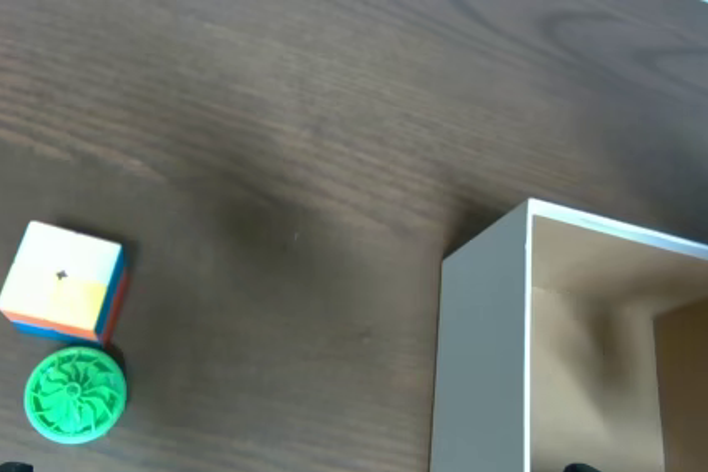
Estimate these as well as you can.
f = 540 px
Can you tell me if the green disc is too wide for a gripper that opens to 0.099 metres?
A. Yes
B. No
B.
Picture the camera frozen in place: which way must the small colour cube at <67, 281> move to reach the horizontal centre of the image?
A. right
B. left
A.
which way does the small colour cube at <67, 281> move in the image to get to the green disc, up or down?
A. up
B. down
B.
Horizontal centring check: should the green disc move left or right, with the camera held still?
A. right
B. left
A.
